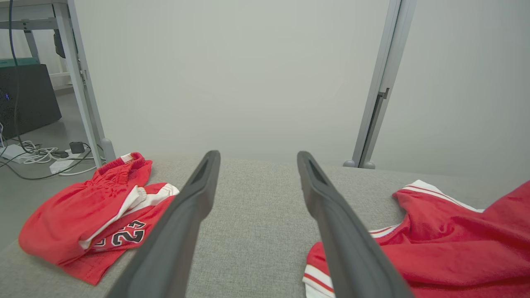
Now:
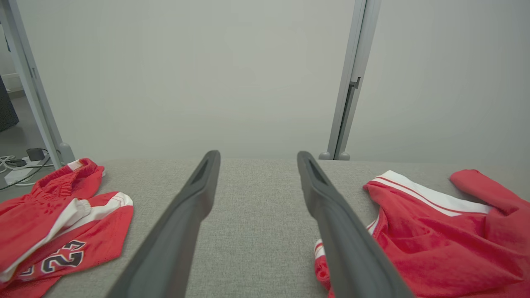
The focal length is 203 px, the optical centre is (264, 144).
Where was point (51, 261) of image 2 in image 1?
[119, 236]
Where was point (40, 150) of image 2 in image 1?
[81, 143]
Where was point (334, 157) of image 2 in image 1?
[359, 165]
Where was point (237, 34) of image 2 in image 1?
[270, 44]
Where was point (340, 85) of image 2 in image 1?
[368, 94]
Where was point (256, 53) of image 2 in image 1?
[287, 62]
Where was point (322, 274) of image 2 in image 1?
hidden
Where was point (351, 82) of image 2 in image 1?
[379, 93]
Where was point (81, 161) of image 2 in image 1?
[132, 155]
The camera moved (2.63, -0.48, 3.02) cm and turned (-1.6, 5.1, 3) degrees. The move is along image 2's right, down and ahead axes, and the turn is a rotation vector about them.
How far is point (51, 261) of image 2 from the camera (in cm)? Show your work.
Same point in image 1: (119, 236)
Lens distortion: too large to triangulate
Depth: about 18.1 cm
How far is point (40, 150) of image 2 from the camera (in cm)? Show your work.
Same point in image 1: (81, 143)
Lens distortion: too large to triangulate
Depth: about 93.9 cm
